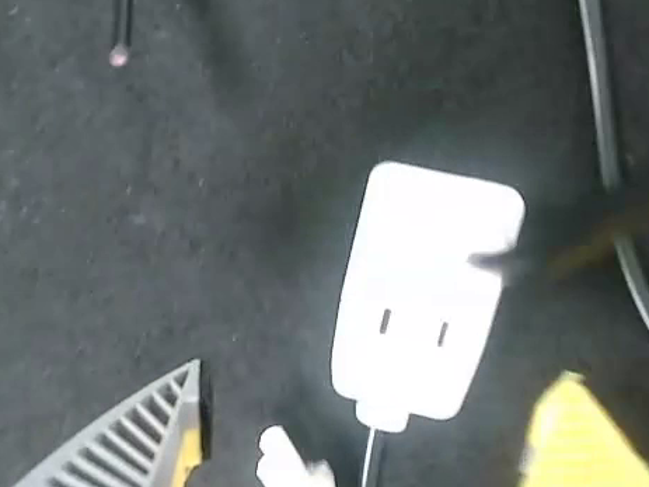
Width of the white plug block near 418,308 greater than 1.3cm? Return JSON.
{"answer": true}
Length of the white plug block near 418,308 (longest side) in cm? Return JSON.
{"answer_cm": 5.9}
